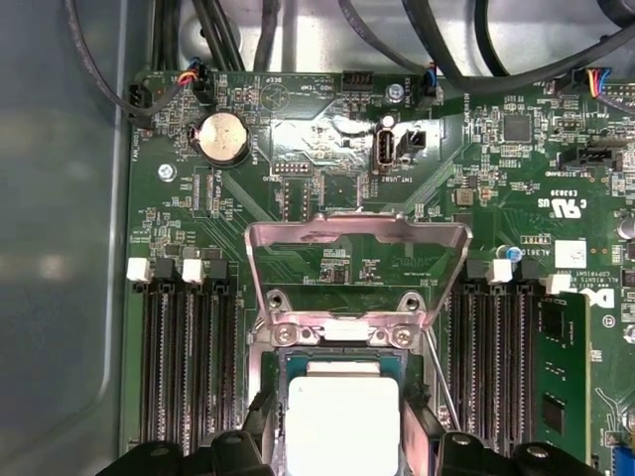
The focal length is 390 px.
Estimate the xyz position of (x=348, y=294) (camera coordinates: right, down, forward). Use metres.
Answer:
(0.013, 0.021, 0.164)

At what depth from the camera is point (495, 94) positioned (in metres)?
0.17

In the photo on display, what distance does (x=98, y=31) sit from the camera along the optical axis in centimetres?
14.6

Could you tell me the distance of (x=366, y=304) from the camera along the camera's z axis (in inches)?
6.43

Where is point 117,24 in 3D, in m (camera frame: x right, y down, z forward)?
(-0.081, -0.089, 0.158)

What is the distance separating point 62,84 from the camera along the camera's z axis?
0.412 feet

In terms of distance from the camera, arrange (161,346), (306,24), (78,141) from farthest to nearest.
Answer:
(306,24) > (161,346) > (78,141)

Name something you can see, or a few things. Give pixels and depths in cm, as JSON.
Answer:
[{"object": "metal load plate", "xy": [358, 244], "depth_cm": 16.5}, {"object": "cpu", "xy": [341, 412], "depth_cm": 14.4}]

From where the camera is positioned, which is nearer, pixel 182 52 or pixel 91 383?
pixel 91 383

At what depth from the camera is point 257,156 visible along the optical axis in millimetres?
166

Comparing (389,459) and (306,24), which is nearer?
(389,459)

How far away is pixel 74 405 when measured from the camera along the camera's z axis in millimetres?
135

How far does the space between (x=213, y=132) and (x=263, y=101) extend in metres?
0.03

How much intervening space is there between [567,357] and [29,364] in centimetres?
17.5

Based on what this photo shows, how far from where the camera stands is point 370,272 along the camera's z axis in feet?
0.54

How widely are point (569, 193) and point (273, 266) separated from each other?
129 millimetres

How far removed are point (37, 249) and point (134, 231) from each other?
0.163 feet

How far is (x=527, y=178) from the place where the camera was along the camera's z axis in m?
0.17
